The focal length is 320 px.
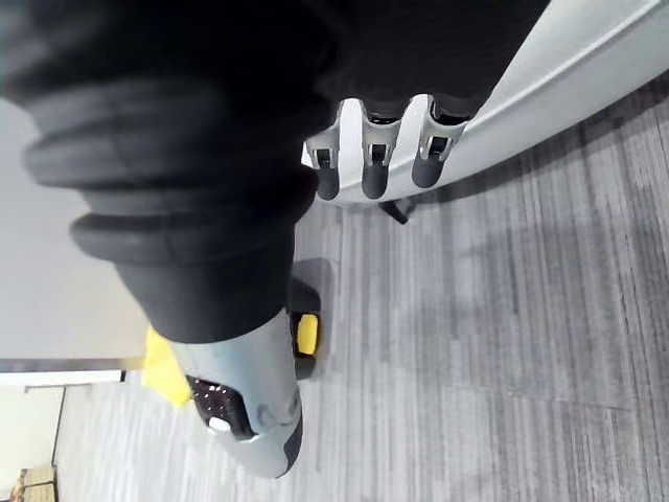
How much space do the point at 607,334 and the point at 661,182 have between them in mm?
251

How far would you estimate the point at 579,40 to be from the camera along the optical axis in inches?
11.62

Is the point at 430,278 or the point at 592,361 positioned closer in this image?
the point at 592,361

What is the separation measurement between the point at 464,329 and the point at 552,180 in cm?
33.7

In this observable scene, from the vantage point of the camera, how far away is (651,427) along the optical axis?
0.437m

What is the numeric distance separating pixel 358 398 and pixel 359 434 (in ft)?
0.283

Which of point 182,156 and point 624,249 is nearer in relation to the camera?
point 182,156

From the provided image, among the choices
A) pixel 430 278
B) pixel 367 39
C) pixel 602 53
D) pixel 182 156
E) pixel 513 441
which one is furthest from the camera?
pixel 430 278

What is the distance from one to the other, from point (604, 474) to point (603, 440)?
0.048 meters

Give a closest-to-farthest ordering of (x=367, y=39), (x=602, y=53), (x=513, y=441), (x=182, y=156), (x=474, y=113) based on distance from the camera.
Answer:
(x=182, y=156) → (x=367, y=39) → (x=474, y=113) → (x=602, y=53) → (x=513, y=441)

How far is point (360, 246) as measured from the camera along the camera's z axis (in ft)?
3.173

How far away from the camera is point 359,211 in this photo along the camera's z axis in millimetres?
1002

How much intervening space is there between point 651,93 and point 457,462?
743 millimetres

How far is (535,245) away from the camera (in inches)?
23.71

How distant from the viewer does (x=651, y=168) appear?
19.44 inches

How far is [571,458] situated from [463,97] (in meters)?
0.648

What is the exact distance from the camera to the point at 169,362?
0.805m

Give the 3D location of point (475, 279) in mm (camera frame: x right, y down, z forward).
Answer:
(319, 39, 677)

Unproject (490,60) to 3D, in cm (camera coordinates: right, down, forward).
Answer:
(4.2, -5.1, 8.0)

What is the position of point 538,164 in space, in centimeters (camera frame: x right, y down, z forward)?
(42.0, -19.1, 62.3)

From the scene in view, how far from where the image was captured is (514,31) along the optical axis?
0.073 m

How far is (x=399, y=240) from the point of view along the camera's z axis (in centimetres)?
85.2

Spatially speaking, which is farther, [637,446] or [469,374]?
[469,374]
